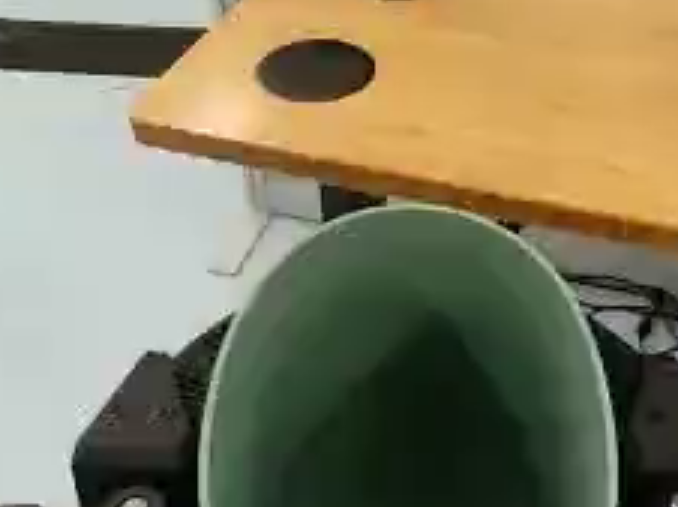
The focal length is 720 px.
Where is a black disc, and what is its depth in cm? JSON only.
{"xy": [310, 73], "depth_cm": 56.0}
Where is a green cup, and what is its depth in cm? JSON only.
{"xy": [409, 481], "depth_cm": 21.3}
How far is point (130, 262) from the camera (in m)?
1.353
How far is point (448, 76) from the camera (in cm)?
56.0
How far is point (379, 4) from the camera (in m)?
0.652
